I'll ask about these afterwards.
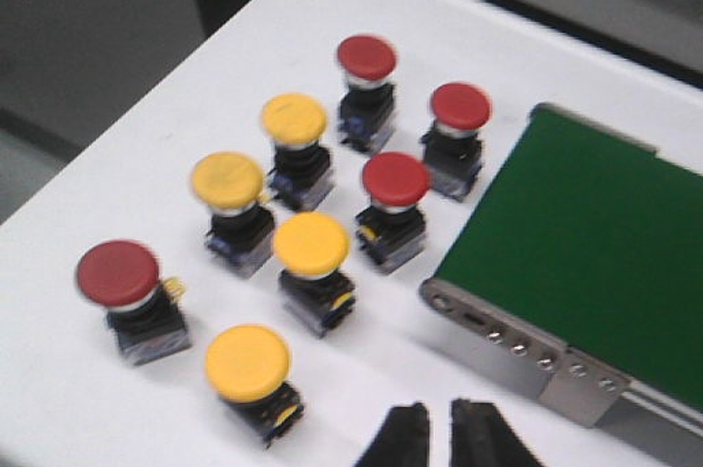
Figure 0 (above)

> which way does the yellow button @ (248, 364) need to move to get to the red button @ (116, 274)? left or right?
left
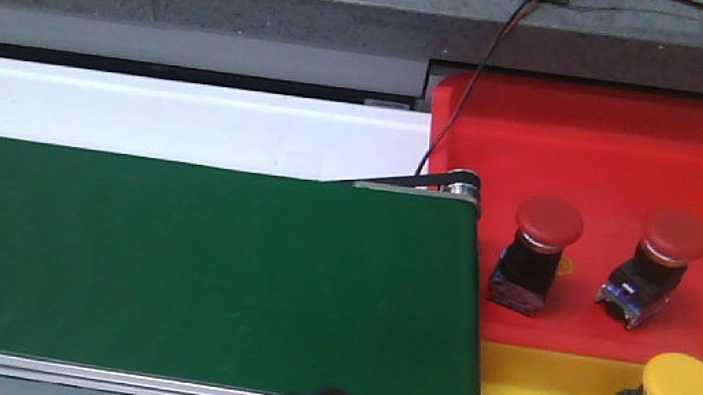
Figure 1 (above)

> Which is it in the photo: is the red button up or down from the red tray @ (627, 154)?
down
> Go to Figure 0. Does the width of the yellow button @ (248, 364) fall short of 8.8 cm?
Yes.
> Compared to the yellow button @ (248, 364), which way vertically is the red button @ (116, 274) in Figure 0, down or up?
up
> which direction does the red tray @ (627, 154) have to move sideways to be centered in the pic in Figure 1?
left
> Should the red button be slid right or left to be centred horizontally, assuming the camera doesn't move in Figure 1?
left
